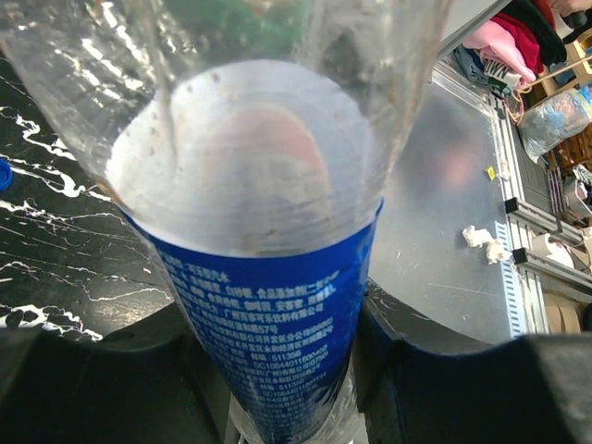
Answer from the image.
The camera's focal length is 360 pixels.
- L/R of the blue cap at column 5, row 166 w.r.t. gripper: left
